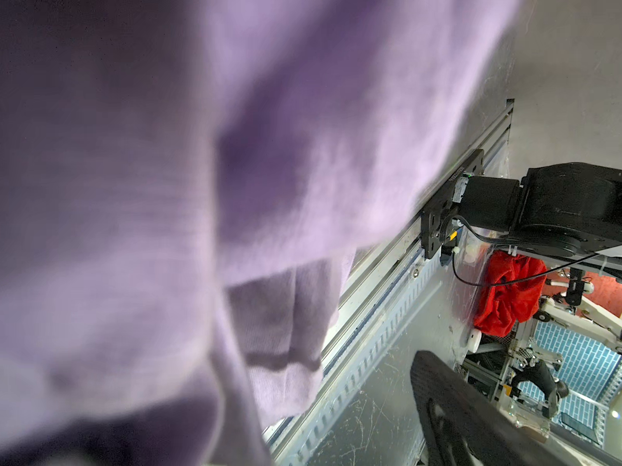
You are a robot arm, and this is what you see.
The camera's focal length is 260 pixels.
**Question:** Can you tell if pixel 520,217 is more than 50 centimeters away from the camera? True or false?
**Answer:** false

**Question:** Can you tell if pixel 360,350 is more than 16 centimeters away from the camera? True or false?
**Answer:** true

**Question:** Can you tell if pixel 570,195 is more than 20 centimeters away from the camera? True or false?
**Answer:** true

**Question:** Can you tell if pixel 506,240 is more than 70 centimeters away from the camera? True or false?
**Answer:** false

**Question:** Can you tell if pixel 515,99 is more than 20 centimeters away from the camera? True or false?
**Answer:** true

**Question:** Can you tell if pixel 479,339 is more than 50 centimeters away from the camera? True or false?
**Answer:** true

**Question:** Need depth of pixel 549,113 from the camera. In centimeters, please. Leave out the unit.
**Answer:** 51.6

